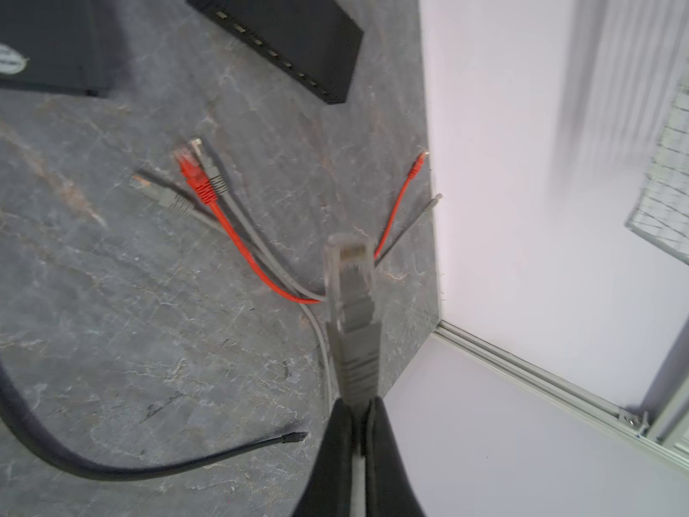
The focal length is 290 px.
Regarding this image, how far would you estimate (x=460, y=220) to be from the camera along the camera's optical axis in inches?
20.56

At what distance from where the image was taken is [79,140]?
0.603ft

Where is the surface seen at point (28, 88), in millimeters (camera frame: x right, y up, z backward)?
(-174, 88, -163)

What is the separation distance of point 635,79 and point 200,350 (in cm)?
51.0

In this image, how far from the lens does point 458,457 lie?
0.548 metres

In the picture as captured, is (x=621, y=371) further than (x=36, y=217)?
Yes

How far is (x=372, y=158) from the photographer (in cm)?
37.1

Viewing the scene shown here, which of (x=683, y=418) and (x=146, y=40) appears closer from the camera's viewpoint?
(x=146, y=40)

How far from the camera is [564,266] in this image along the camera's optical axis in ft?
1.460

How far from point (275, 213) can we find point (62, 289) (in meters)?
0.163

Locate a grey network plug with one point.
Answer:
(351, 268)

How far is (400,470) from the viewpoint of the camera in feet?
0.208

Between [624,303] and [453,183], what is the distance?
30.0cm

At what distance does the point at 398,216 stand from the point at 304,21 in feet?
0.896

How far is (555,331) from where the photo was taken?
523mm

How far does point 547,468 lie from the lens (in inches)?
19.94

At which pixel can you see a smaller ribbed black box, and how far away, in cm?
(295, 40), 23.0 cm

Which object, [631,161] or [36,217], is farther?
[631,161]

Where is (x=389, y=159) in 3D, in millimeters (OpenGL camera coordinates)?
(63, 129, -395)
